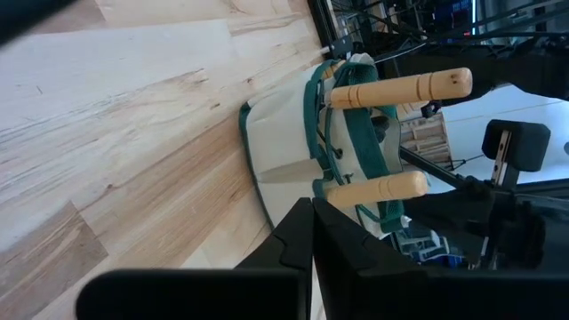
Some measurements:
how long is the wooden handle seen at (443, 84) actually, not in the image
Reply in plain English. 9.8 cm end to end.
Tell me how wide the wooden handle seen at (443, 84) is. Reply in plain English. The wooden handle seen at (443, 84): about 1.6 cm.
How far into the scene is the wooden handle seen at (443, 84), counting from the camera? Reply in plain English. 17.7 cm or so.
